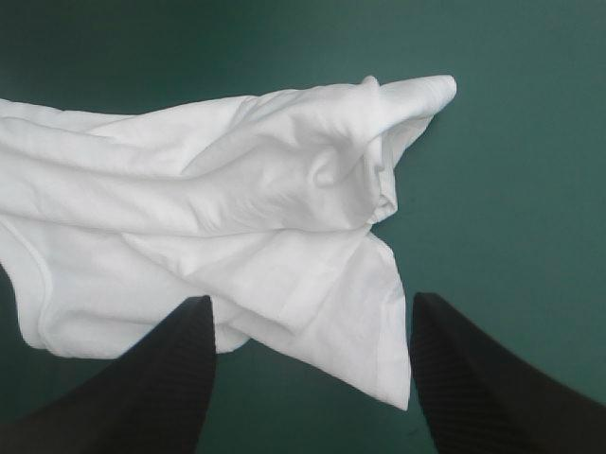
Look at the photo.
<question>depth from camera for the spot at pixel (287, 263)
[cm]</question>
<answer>29.9 cm</answer>
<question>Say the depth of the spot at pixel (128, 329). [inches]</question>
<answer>12.8 in</answer>
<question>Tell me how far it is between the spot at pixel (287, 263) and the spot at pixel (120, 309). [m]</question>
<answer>0.124 m</answer>
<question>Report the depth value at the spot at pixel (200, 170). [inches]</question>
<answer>12.4 in</answer>
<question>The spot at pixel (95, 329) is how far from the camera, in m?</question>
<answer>0.327 m</answer>
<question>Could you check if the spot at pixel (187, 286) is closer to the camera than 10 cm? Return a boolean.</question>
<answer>false</answer>
